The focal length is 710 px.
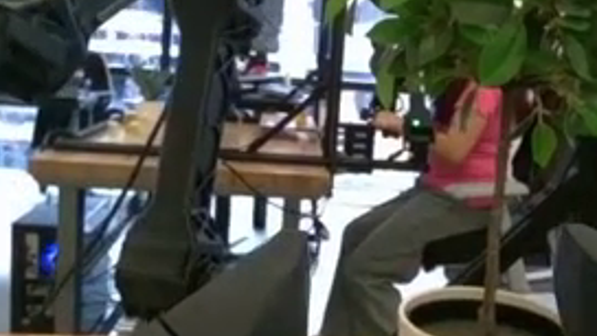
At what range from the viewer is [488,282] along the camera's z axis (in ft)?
1.78

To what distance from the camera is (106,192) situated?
7.061ft

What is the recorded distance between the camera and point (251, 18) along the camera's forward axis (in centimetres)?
63.6

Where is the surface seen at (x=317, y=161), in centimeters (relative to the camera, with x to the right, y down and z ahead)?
(6.1, -2.2, 215.3)

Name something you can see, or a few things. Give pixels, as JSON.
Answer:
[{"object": "person", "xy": [468, 152]}]

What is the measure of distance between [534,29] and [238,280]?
0.39 metres

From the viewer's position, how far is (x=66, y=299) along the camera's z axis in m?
2.10

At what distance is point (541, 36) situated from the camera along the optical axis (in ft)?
1.41

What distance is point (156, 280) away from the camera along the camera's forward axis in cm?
59.6

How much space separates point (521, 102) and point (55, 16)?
306mm

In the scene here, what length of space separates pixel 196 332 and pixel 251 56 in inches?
23.45

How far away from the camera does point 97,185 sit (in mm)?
1943

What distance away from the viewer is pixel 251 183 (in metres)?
1.98

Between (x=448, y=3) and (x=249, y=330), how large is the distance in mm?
376

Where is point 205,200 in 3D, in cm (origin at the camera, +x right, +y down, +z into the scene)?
(-7.9, 2.8, 62.9)
